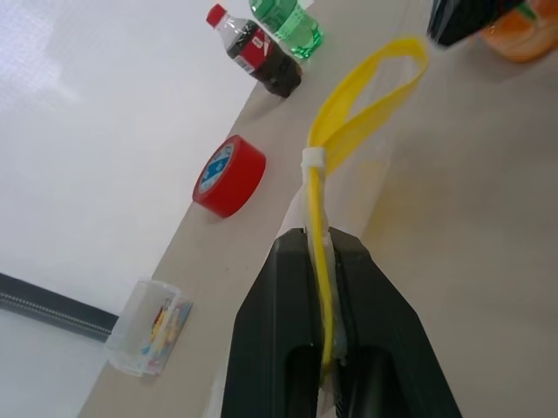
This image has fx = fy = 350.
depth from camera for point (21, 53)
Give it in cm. 62.8 cm.
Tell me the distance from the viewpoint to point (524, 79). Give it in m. 0.200 m.
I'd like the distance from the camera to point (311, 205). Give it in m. 0.083 m.
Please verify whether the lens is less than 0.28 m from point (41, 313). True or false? False.
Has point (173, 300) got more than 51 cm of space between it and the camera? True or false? False.
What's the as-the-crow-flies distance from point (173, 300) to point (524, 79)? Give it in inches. 14.8 in.
